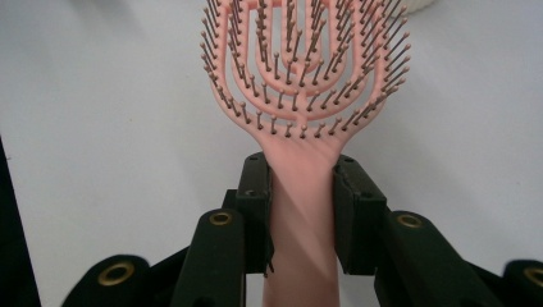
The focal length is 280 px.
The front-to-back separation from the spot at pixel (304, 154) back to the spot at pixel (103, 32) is 15.1 cm.
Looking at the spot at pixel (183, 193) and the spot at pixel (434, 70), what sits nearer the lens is the spot at pixel (183, 193).
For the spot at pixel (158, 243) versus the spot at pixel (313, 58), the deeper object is the spot at pixel (158, 243).
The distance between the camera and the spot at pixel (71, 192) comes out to 17.3 cm.
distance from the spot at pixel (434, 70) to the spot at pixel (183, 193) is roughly 19.1 cm
